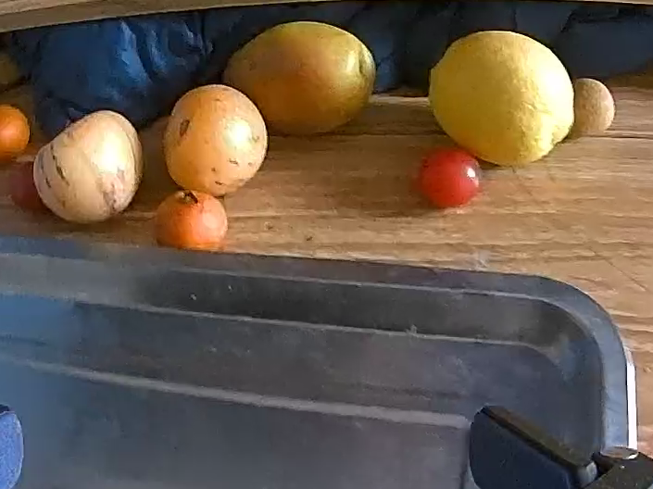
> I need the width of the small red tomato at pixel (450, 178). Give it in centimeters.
roughly 2.6 centimeters
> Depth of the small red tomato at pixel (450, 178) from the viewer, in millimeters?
About 261 millimeters.
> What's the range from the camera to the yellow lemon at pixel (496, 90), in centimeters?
It's 24.9 centimeters away.
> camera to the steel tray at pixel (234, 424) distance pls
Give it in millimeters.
It's roughly 230 millimeters from the lens.
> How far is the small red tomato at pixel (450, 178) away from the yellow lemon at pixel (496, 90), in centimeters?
Close to 3.9 centimeters.
